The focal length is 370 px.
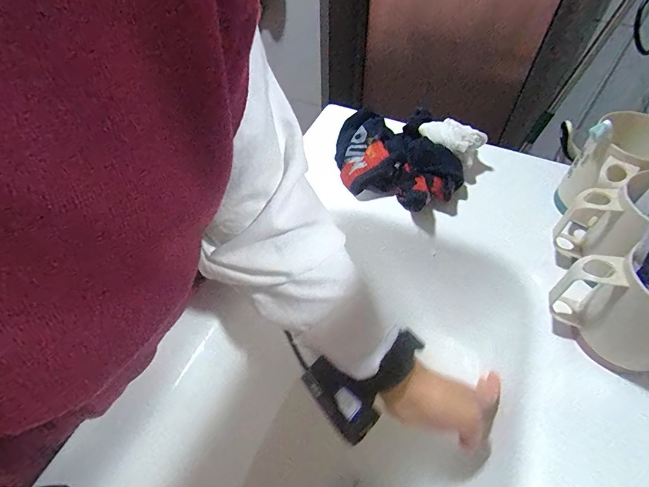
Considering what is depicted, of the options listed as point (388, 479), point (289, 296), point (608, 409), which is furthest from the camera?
point (388, 479)

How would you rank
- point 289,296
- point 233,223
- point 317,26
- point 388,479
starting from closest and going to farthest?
1. point 233,223
2. point 289,296
3. point 388,479
4. point 317,26

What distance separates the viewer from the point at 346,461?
0.423m

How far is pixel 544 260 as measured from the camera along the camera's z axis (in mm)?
395

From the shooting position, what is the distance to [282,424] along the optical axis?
44.8 centimetres

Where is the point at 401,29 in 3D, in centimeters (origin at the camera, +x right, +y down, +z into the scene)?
(26.4, -73.3, 125.0)

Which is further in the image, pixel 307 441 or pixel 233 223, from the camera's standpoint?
pixel 307 441

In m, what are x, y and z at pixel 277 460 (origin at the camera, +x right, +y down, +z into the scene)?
(-0.054, 0.253, 0.428)

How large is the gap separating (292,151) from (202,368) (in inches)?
9.29

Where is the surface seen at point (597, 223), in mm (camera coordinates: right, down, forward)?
(289, -21, 385)

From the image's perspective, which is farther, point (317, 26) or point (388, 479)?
point (317, 26)

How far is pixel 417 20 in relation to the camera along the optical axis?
1164 millimetres

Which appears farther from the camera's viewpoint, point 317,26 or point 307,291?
point 317,26

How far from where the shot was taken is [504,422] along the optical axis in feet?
1.358

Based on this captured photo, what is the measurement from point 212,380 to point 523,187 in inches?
16.69

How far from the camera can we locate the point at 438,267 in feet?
1.452

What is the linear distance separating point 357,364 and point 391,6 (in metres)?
1.327

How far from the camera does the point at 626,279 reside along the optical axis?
273 mm

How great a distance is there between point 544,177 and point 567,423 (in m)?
0.277

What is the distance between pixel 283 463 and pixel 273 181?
0.340m

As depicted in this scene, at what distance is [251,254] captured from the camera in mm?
281

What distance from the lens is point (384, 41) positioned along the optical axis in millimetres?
1367

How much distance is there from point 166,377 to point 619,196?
44.3 centimetres
